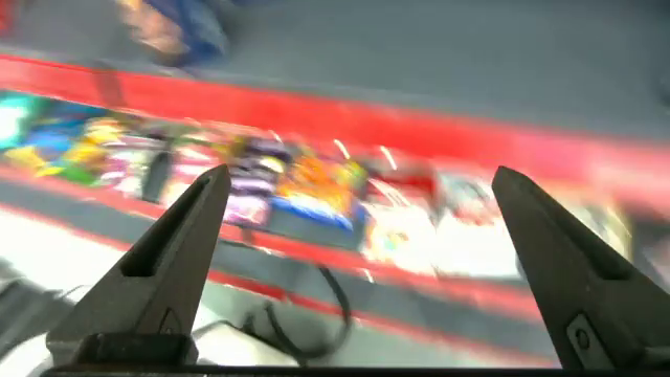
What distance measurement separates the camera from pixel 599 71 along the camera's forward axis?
0.248m

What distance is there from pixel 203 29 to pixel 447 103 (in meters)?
0.216

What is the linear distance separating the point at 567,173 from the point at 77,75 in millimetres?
424

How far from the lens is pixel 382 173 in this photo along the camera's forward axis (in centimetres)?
65.6

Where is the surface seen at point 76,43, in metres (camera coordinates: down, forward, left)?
(-0.141, 0.329, 0.249)

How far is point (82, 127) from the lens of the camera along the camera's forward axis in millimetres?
825

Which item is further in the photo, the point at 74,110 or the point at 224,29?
the point at 74,110

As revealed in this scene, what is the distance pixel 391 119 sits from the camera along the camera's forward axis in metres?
0.257

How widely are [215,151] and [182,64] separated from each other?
0.456m

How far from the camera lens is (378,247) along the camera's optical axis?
24.61 inches

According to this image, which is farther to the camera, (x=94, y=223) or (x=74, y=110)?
(x=94, y=223)

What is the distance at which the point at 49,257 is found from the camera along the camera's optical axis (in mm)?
1279

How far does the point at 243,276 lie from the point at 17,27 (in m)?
0.807

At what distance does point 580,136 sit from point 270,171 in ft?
1.826

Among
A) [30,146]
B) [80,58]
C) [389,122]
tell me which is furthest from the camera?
[30,146]

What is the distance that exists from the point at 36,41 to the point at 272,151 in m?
0.422

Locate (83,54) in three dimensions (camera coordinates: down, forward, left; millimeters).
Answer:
(-126, 319, 236)

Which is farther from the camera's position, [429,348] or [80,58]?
[429,348]

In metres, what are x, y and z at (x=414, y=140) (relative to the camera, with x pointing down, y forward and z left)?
(-0.037, 0.262, -0.060)

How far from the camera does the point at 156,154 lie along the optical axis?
766 millimetres

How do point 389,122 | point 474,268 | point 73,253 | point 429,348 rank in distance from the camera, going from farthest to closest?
point 73,253 → point 429,348 → point 474,268 → point 389,122

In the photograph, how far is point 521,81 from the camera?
0.250 meters

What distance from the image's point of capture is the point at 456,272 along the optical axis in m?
0.605
